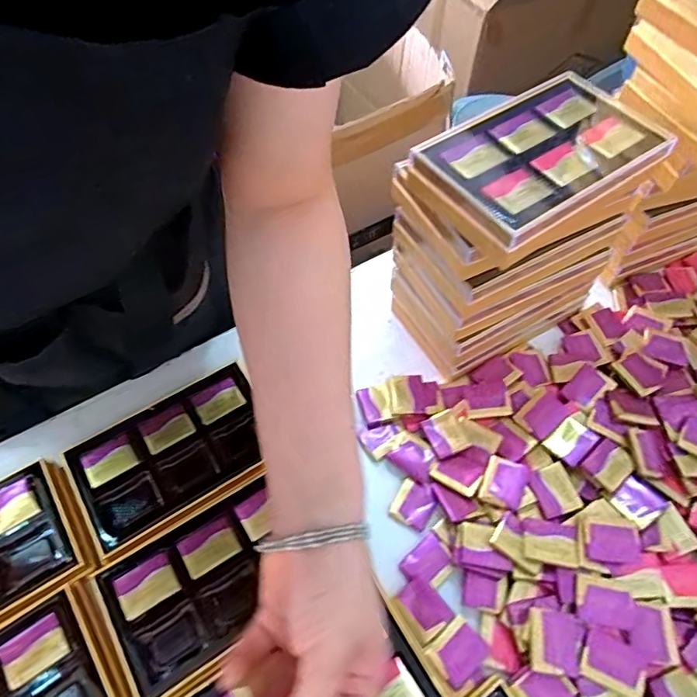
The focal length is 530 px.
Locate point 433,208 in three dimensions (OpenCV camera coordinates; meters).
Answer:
(0.063, -0.104, 0.398)

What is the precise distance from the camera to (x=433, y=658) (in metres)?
0.39

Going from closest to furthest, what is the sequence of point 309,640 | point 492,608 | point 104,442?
1. point 309,640
2. point 492,608
3. point 104,442

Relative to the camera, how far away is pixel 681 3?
15.07 inches

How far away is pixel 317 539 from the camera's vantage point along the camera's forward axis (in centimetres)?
27.5

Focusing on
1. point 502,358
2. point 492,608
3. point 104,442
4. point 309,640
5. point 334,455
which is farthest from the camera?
point 502,358

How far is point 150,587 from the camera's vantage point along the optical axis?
0.39 metres

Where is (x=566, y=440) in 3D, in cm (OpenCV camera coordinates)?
(19.0, 8.0, 46.6)

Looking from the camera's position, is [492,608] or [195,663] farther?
[492,608]

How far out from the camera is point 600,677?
364 mm

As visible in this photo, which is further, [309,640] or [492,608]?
[492,608]

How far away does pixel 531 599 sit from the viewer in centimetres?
40.0

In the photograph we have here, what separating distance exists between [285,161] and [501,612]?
35.0 cm

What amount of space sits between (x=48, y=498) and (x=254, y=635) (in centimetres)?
22.2

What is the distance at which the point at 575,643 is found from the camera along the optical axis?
0.38m

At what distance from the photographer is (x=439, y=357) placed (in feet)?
1.67

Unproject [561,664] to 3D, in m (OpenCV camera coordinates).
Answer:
(0.149, 0.221, 0.374)

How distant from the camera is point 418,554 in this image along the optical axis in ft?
1.40

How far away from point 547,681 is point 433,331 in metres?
0.28

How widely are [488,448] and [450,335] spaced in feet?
0.34

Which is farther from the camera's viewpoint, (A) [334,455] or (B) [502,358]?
(B) [502,358]

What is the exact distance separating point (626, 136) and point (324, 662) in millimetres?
455

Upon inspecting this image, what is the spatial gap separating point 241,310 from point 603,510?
32.4cm
